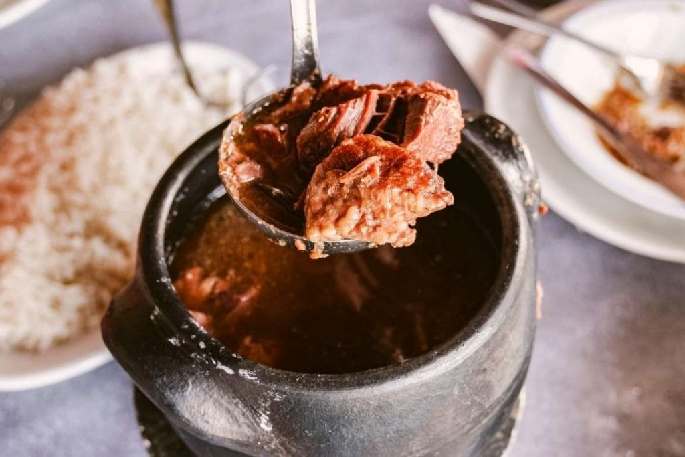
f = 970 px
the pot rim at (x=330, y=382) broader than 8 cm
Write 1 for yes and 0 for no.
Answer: 1
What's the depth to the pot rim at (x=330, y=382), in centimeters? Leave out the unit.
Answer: 39.2
